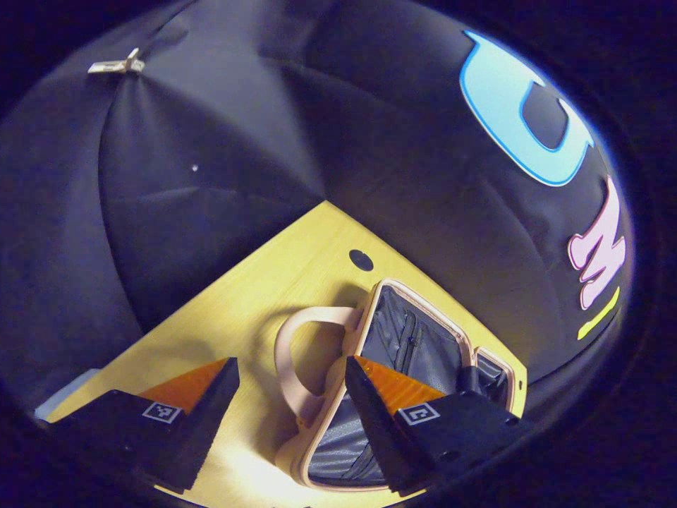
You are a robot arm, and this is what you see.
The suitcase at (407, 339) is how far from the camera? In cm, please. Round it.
Roughly 26 centimetres.
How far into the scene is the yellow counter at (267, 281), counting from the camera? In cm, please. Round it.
Roughly 27 centimetres.
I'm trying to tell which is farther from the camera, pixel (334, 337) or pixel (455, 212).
Pixel (455, 212).
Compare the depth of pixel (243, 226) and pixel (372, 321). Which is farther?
Pixel (243, 226).
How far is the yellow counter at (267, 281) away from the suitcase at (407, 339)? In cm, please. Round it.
Roughly 20 centimetres.
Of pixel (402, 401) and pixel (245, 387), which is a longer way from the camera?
Pixel (245, 387).
